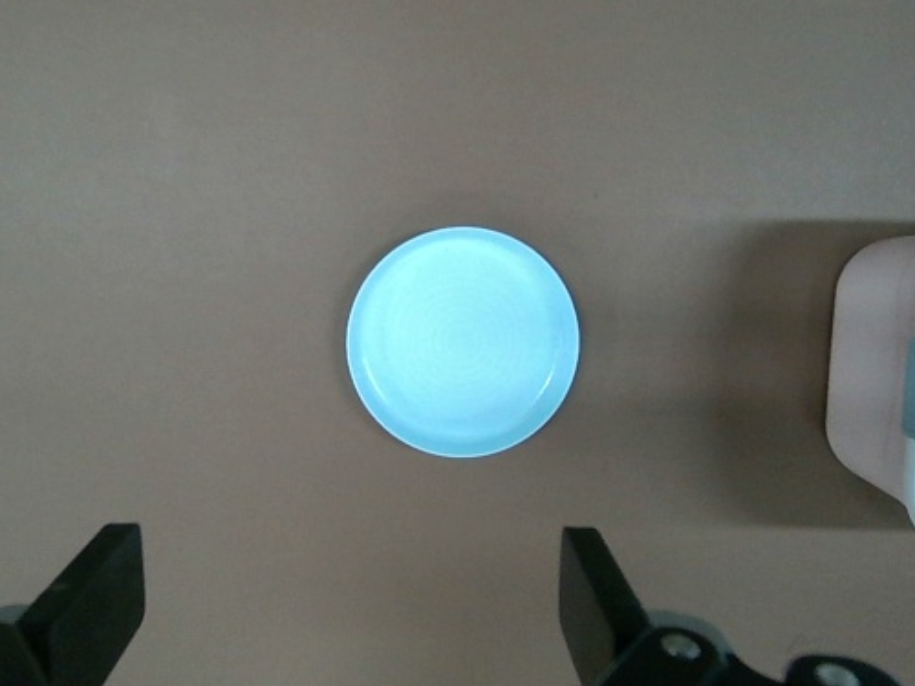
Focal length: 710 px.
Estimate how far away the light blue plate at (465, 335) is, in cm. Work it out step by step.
Physical size ≈ 18.6 cm
Opposite edges: (348, 342), (579, 342)
Size in the image = 579 − 348 = 231 px
Distance = focal length × physical size ÷ size in the image = 710 × 18.6 ÷ 231 = 57.2 cm
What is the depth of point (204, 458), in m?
0.594
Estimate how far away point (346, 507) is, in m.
0.597
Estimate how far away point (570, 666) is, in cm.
60.7
